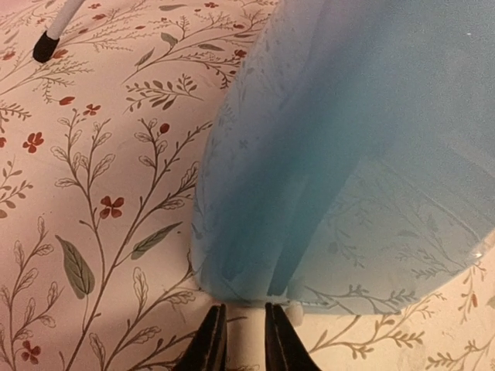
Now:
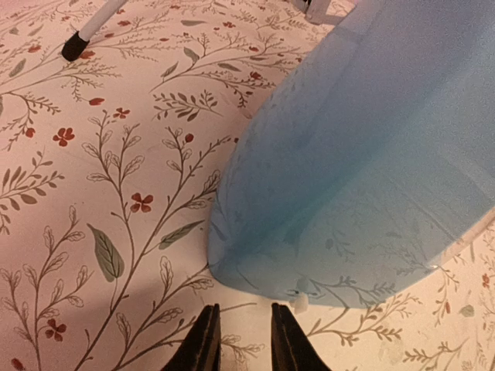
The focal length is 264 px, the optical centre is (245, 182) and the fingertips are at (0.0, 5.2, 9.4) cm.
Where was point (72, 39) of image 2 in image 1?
[41, 39]
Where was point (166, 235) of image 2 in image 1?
[139, 242]
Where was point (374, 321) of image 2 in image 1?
[392, 327]
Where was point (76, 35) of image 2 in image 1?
[45, 35]
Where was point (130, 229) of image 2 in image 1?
[99, 238]
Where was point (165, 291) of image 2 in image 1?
[140, 308]
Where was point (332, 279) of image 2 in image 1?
[339, 289]
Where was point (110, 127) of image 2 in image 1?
[79, 126]
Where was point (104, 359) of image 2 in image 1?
out of view
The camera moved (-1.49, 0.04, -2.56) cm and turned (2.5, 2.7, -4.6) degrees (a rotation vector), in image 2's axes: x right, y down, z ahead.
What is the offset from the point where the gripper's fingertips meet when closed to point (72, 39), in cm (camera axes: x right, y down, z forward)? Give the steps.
In image 1: (41, 39)
Lens distortion: too large to triangulate
Estimated depth ~ 17.7 cm
Right of the camera ~ -15.5 cm
Down from the camera ~ -12.8 cm
From the fingertips = (right, down, depth) - fingertips = (-15.5, -12.8, 17.7) - (0.0, 5.2, 9.4) = (-15.5, -18.0, 8.3) cm
If I closed now, would that point be between the fingertips? no
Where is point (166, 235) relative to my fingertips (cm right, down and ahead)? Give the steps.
In image 1: (139, 242)
Lens distortion: too large to triangulate
Estimated depth ~ 13.8 cm
Right of the camera ~ -4.3 cm
Down from the camera ~ 2.9 cm
From the fingertips = (right, down, depth) - fingertips = (-4.3, 2.9, 13.8) - (0.0, 5.2, 9.4) = (-4.3, -2.3, 4.4) cm
If I closed now, would that point be between the fingertips? no
